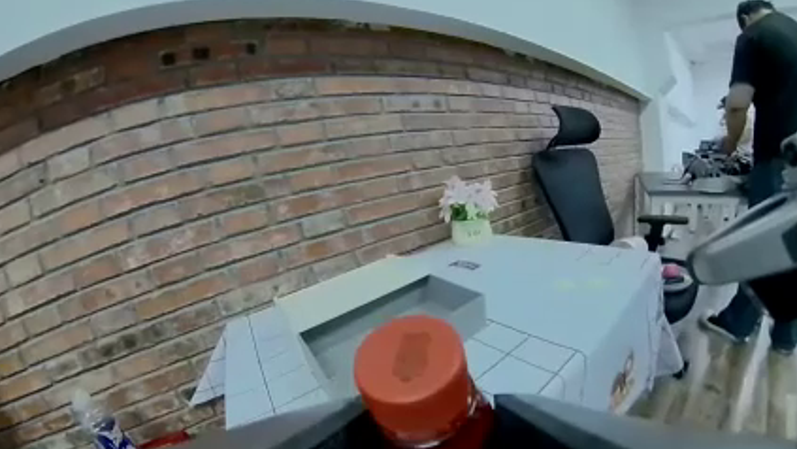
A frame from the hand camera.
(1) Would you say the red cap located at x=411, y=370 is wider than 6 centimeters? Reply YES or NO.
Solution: NO.
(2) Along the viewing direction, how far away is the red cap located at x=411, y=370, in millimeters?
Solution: ~65 millimeters.
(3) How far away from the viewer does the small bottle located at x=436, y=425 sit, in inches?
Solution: ~2.5 inches.
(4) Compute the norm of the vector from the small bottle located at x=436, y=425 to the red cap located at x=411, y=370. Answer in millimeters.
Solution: ~16 millimeters.
